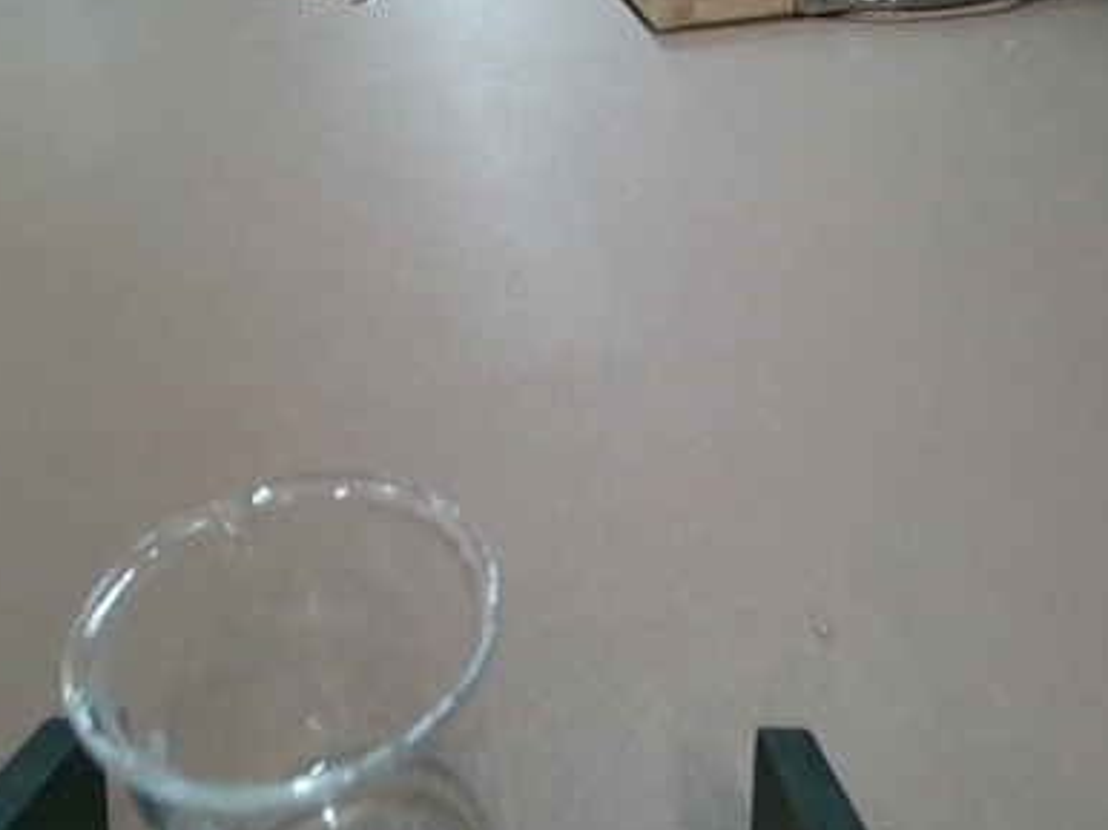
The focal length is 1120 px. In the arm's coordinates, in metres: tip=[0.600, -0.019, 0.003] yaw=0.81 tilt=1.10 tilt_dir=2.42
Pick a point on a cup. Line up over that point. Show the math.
Cup: pixel (279, 661)
Going straight down, the gripper lands at: (447, 790)
Offset right in the picture ≈ -0.029 m
Offset up in the picture ≈ 0.025 m
Picture right, in the arm's axes = (cos(yaw), sin(yaw)) = (cos(0.81), sin(0.81)) = (0.689, 0.724)
Picture up, in the arm's axes = (-sin(yaw), cos(yaw)) = (-0.724, 0.689)
Move = offset right · picture right + offset up · picture up = -0.029 · (0.689, 0.724) + 0.025 · (-0.724, 0.689) = (-0.038, -0.004) m
Target = tip + move = (0.600, -0.019) + (-0.038, -0.004) = (0.562, -0.023) m
Length of the move = √((-0.038)² + (-0.004)²) = 0.038 m
Already lined up (within 0.02 m)? 0.038 ≥ 0.02, so no
